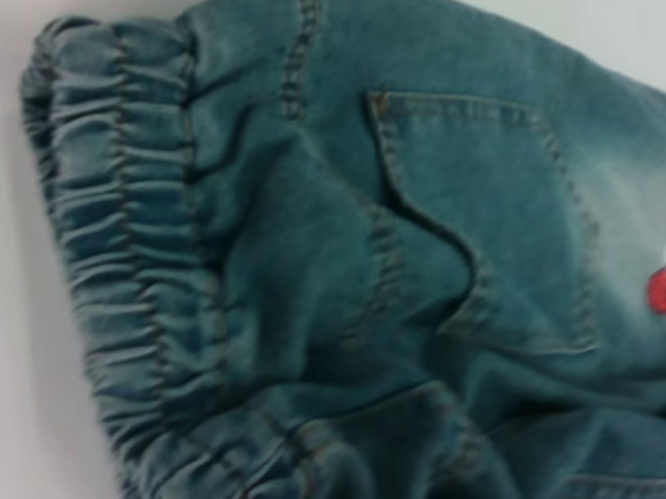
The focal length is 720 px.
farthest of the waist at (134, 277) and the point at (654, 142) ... the point at (654, 142)
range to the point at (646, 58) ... 44.7 cm
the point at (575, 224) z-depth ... 31.6 cm
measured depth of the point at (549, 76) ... 31.9 cm
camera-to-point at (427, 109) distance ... 26.8 cm
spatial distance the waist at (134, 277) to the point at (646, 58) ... 37.4 cm
